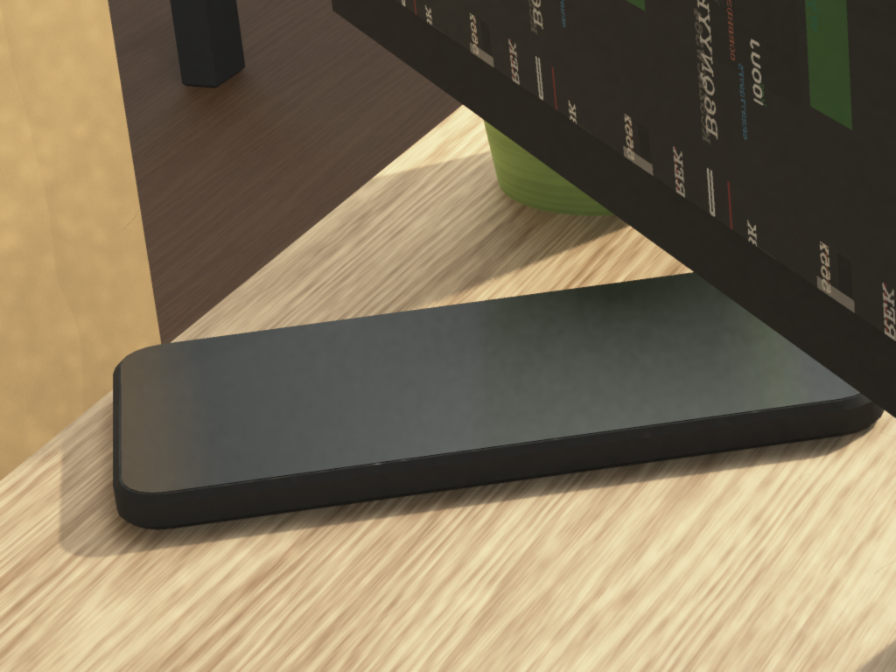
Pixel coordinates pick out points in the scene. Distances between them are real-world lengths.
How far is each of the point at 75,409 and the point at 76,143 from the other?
0.094m

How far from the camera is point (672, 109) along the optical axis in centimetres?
38.7

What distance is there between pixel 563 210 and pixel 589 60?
30.9cm

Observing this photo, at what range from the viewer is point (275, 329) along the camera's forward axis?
653mm

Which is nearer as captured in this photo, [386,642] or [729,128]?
[729,128]

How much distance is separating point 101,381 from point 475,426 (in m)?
0.466

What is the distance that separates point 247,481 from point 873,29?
0.915 feet

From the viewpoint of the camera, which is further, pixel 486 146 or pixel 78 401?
pixel 78 401

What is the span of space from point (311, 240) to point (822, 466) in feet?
0.592

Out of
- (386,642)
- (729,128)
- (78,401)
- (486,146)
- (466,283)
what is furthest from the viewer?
(78,401)

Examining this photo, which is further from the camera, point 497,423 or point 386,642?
point 497,423

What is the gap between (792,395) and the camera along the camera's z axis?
59.6 centimetres

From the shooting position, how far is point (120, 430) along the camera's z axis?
613 mm

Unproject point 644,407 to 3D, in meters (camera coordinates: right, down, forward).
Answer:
(0.040, 0.015, 0.598)

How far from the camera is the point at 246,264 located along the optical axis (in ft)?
10.274

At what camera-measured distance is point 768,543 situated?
55.8cm

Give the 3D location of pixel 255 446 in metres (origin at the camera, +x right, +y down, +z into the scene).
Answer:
(-0.040, 0.023, 0.600)

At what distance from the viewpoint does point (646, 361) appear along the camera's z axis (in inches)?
24.32

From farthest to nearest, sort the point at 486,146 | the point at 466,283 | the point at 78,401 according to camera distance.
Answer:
the point at 78,401 → the point at 486,146 → the point at 466,283

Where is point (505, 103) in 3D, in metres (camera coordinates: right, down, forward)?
(0.009, -0.035, 0.446)

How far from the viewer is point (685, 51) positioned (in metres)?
0.378

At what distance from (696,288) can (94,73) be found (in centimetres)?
42.1

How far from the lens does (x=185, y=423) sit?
2.011 ft
